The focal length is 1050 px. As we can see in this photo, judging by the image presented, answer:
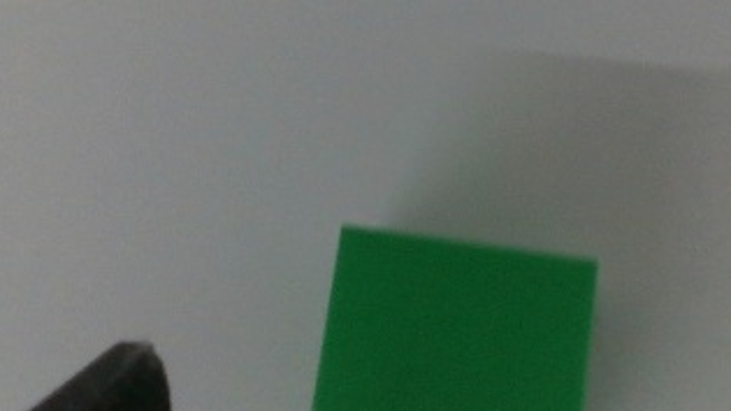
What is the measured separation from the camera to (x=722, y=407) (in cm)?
24.1

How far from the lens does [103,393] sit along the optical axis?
0.103 meters

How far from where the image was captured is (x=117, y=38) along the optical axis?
26.0cm

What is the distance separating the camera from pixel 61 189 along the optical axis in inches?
10.12

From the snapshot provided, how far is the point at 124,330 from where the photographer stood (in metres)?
0.252

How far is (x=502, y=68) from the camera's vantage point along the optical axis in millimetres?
249

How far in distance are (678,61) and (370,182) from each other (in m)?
0.081

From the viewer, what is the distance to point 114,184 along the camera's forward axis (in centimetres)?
25.6

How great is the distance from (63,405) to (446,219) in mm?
156

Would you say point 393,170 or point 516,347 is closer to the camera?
point 516,347

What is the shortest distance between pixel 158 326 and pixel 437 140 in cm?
7.8

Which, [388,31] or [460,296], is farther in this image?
[388,31]

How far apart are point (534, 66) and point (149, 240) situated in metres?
0.101

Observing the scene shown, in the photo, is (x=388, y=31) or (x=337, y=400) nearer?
(x=337, y=400)

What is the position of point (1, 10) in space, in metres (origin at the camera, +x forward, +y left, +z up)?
(0.263, 0.090, 0.048)

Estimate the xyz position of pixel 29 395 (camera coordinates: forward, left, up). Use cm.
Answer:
(25.3, 7.7, -4.4)

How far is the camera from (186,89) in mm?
257
